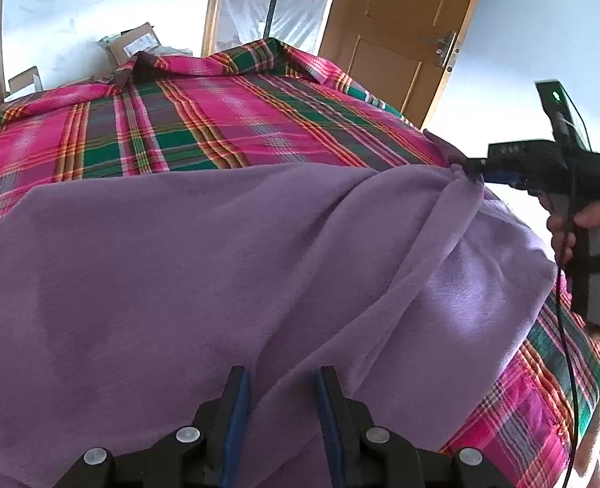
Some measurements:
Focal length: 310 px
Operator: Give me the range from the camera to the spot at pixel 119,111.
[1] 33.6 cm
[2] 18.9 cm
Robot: [1] 33.6 cm
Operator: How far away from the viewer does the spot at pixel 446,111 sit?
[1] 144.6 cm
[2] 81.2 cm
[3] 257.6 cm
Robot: [1] 144.6 cm
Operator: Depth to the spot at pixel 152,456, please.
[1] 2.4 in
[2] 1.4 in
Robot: [1] 2.4 in
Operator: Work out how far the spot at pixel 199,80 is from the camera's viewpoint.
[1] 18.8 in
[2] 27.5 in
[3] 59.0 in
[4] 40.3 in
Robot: [1] 18.8 in
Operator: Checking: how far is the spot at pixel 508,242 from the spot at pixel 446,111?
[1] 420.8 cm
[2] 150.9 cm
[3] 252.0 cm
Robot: [2] 150.9 cm
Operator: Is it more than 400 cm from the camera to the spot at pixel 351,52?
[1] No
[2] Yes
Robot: [1] No
